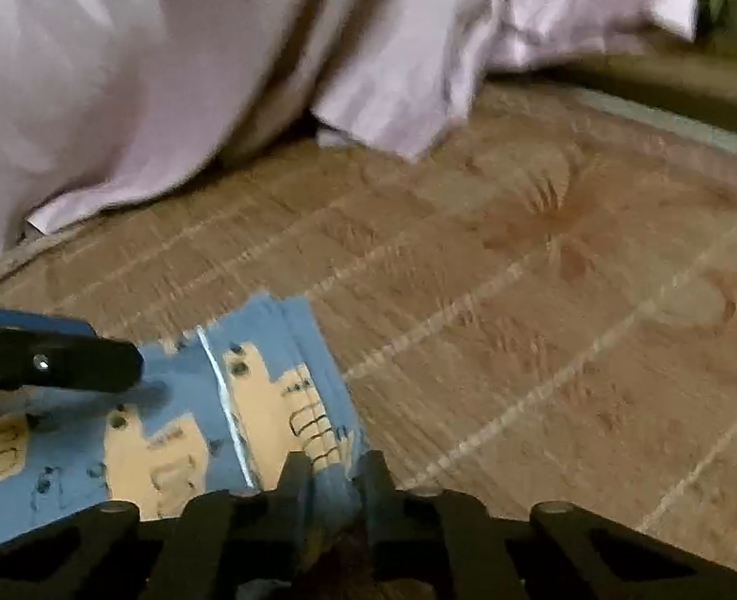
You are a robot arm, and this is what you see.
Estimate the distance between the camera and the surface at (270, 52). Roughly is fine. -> 32 centimeters or so.
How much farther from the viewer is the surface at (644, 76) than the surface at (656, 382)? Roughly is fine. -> The gap is 15 centimeters.
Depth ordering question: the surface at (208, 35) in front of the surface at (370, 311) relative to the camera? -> No.
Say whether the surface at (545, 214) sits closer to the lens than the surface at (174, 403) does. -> No.
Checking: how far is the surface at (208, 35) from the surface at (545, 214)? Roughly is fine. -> roughly 22 centimeters
